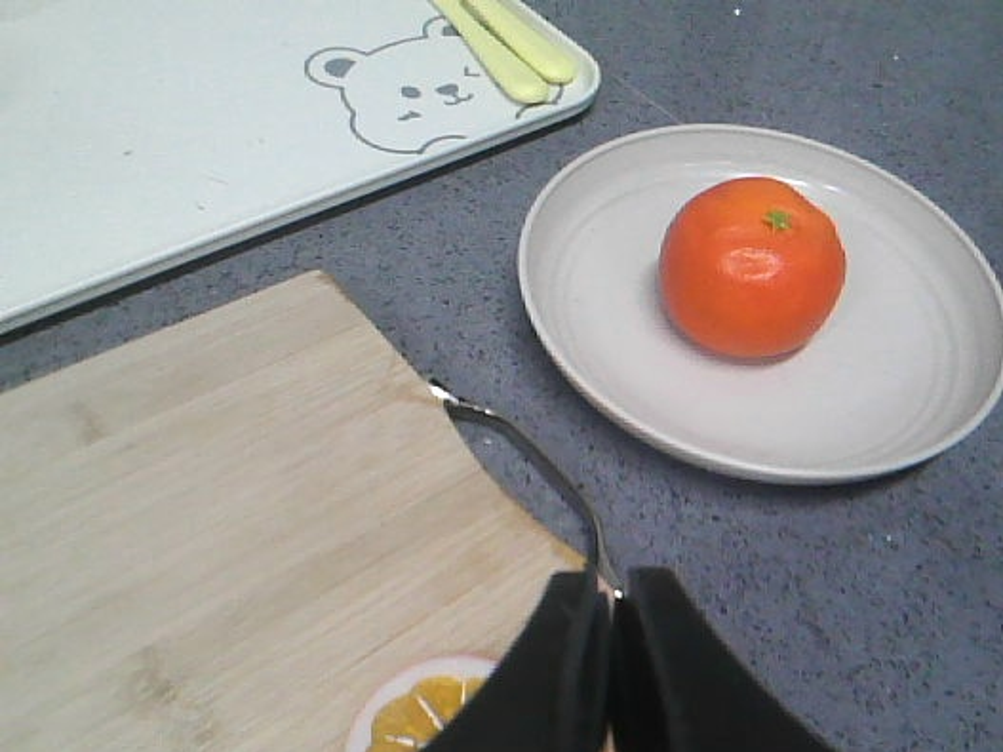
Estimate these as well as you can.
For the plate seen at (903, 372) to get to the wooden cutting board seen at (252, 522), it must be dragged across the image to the left.
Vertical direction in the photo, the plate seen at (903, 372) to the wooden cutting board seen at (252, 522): down.
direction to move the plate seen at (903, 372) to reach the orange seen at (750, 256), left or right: left
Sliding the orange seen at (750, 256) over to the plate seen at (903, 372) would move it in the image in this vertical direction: down.
